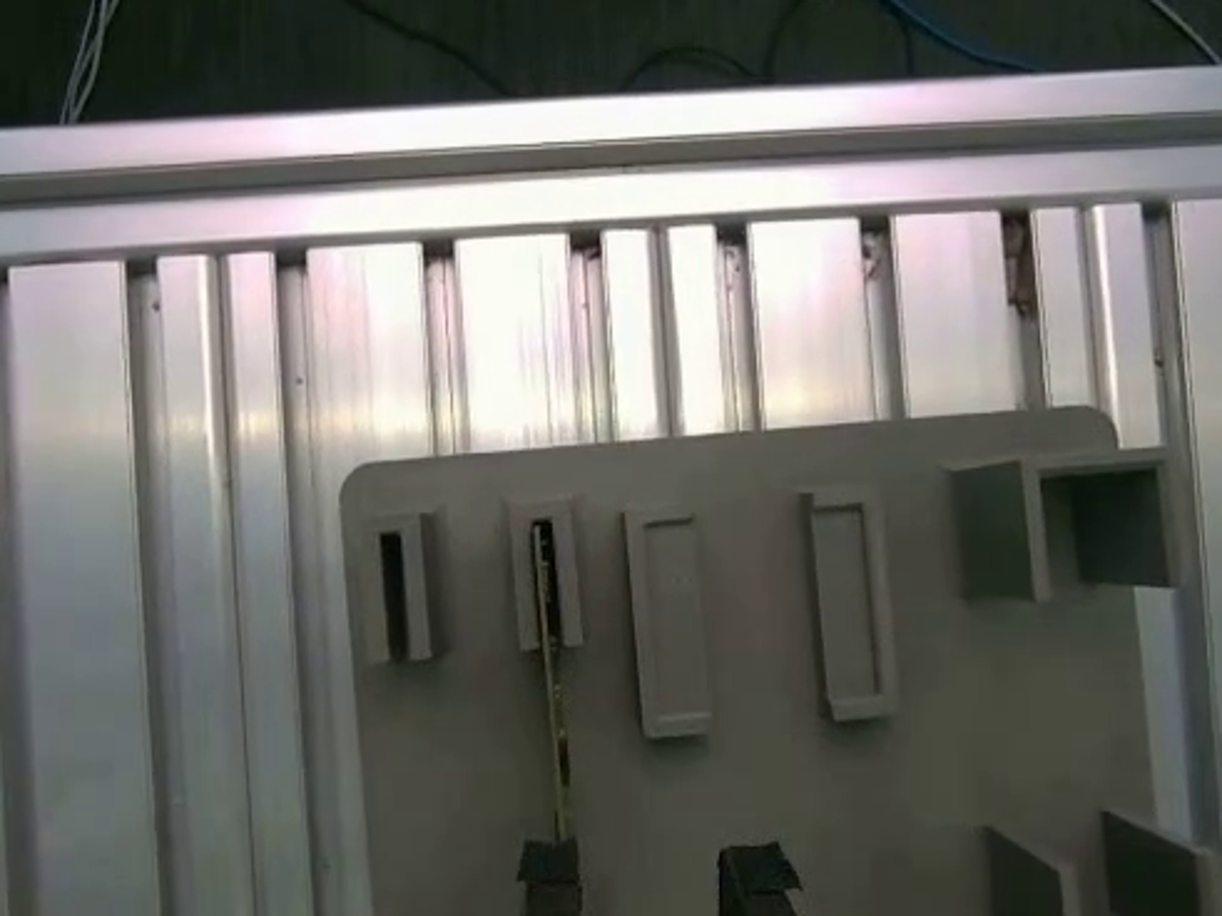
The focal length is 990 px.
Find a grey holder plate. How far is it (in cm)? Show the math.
Pixel: (919, 767)
Endpoints: (367, 790), (1143, 727)
Apparent size = sqrt((1143 - 367)^2 + (790 - 727)^2) = 779 px
Actual size: about 20.5 cm
Depth = focal length * actual size / apparent size = 990 * 20.5 / 779 = 26.1 cm
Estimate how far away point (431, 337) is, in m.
0.27
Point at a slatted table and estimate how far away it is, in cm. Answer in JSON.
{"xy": [48, 640], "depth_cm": 26.1}
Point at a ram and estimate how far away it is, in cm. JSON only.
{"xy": [551, 695], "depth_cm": 25.0}
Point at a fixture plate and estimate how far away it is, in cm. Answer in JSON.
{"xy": [792, 805], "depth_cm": 25.5}
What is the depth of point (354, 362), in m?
0.27
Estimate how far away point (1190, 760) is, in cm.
26.8
